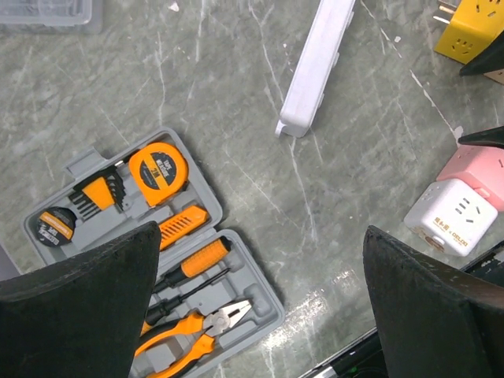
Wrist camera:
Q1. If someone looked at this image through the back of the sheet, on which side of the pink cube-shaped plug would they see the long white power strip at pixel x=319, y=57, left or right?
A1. right

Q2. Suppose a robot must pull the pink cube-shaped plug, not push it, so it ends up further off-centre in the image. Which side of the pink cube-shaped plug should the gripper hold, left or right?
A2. right

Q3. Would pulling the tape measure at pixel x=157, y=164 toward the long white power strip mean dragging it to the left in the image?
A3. no

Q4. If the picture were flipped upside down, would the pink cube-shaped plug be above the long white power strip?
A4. yes

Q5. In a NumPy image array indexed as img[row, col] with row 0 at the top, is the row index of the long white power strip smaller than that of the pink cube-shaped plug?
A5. yes

